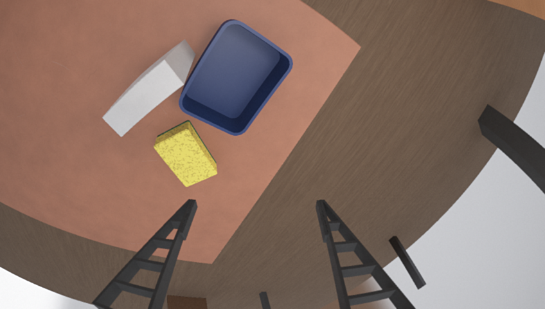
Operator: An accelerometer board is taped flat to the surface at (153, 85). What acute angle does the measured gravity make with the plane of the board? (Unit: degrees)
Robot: 90
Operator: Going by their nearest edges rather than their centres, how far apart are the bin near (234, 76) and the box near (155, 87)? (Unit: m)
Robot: 0.009
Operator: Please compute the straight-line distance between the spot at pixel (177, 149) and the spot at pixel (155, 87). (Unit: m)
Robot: 0.196
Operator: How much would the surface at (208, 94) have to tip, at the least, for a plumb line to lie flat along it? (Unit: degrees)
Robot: 90
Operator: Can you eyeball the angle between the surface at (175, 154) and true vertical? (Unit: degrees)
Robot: 90
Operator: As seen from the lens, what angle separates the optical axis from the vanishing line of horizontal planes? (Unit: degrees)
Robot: 51
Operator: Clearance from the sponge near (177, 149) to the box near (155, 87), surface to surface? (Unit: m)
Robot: 0.082
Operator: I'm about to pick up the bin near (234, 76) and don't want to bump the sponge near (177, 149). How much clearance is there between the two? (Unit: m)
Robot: 0.034
